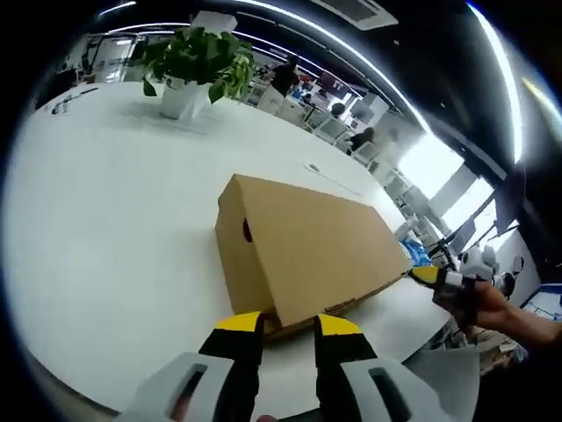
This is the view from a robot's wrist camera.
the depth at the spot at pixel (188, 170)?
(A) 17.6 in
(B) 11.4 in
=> B
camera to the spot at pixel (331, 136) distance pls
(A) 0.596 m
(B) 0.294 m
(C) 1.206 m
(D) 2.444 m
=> D
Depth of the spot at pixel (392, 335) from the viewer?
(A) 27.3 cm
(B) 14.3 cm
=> A
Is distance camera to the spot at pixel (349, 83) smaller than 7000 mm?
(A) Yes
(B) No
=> A
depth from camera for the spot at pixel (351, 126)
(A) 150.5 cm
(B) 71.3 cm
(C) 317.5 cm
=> C
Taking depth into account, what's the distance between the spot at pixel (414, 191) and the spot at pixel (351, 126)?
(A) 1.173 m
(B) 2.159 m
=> B
